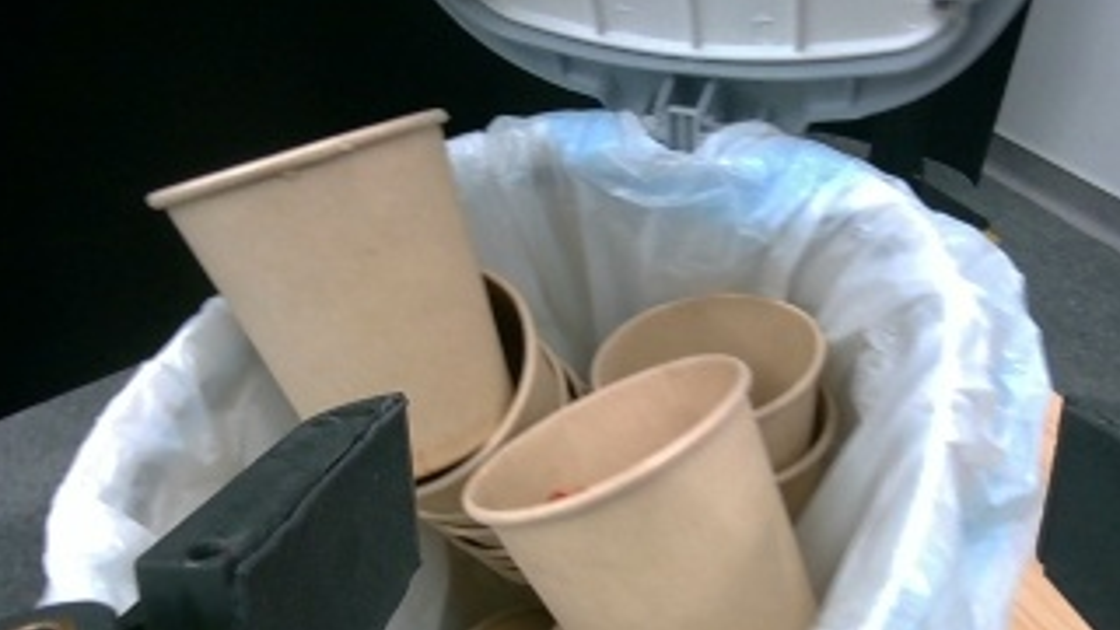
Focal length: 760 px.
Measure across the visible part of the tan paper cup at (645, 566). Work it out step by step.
True span ≈ 5.5 cm
Opposite edges: (565, 628), (770, 470)
Apparent span = sqrt((770 - 565)^2 + (628 - 470)^2) = 259 px
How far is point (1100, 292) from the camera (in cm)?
144.1
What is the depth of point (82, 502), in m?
0.16
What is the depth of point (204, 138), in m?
1.15
